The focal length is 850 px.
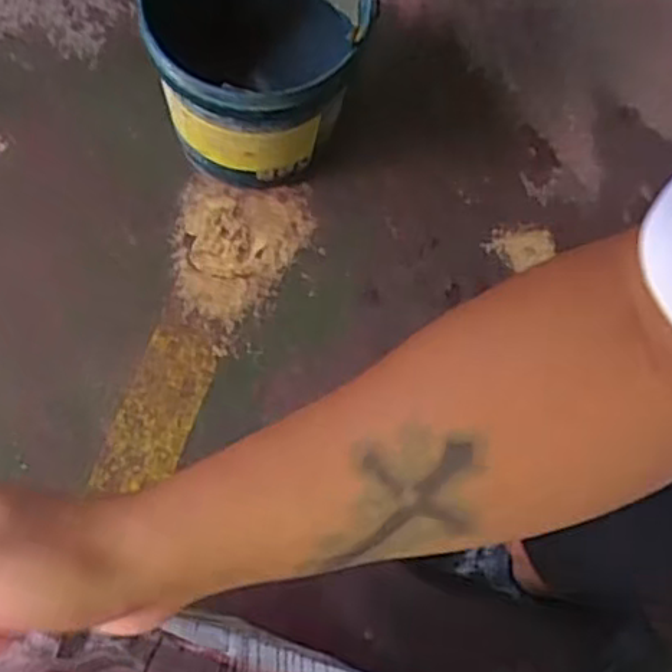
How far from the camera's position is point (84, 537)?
32.8 cm

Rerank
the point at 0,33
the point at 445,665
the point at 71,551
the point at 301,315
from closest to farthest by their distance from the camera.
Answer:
1. the point at 71,551
2. the point at 445,665
3. the point at 301,315
4. the point at 0,33

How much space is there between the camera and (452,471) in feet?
1.101

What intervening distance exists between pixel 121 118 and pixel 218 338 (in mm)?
448

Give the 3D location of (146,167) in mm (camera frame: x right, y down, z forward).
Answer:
(-321, -284, 1411)

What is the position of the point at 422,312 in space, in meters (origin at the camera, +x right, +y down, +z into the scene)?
(0.139, -0.038, 1.382)

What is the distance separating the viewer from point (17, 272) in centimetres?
138.3

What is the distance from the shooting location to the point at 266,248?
1363 millimetres

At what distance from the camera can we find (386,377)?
34.9 centimetres

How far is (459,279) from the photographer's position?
1370 millimetres

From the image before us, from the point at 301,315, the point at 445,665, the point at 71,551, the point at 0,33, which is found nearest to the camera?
the point at 71,551

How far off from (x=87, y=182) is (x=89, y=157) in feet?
0.155

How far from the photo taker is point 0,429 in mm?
1242

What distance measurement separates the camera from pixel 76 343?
130.9 centimetres

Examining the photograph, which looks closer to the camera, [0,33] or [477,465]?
[477,465]

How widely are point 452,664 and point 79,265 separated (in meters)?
0.835

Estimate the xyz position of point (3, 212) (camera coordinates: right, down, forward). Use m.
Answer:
(-0.560, -0.208, 1.400)

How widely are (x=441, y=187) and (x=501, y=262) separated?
16.0 cm

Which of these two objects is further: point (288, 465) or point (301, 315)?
point (301, 315)

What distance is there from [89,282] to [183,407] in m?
0.279

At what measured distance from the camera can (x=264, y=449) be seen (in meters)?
0.346

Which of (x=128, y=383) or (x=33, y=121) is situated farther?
(x=33, y=121)

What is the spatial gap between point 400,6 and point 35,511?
1.430 m
